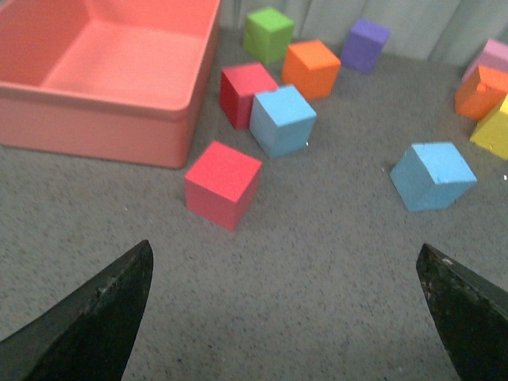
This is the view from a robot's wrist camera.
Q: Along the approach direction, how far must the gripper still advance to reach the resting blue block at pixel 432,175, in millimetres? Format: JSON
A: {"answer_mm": 234}
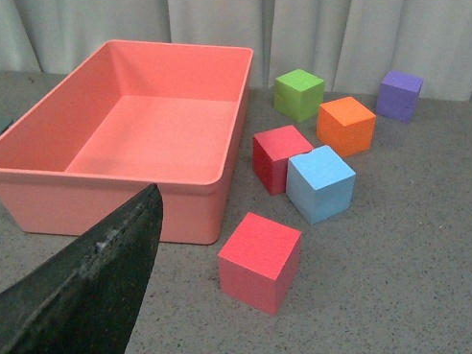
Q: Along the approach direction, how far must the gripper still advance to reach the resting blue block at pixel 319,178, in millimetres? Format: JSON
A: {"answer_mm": 265}
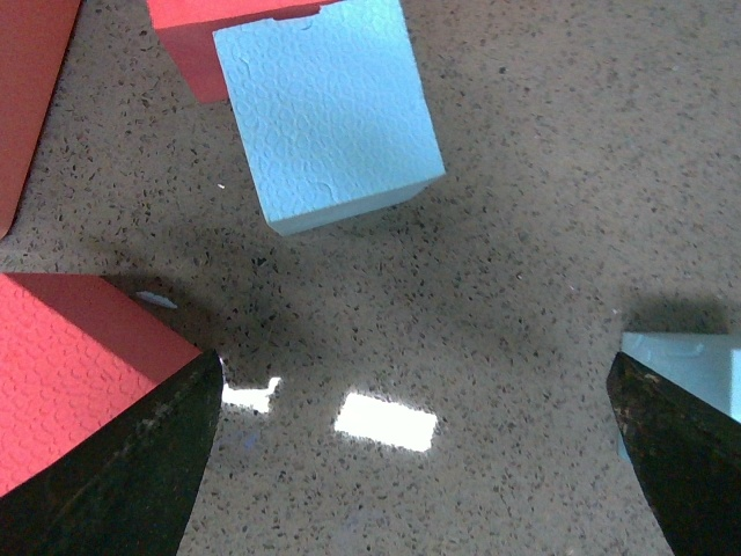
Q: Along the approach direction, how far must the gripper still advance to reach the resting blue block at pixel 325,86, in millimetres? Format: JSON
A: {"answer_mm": 68}
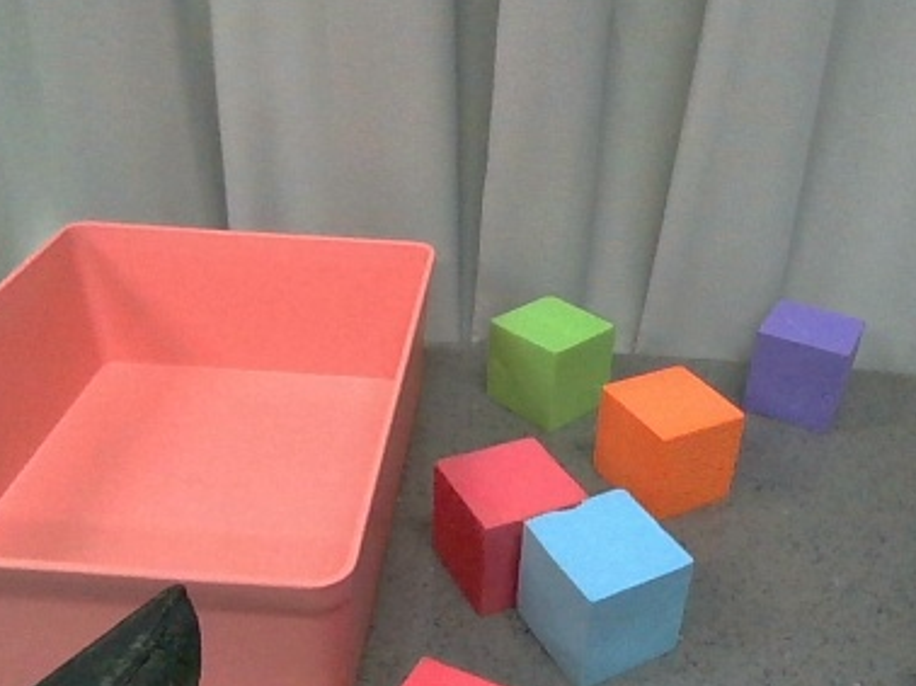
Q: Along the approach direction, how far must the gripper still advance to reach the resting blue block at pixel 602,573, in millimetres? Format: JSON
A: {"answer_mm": 266}
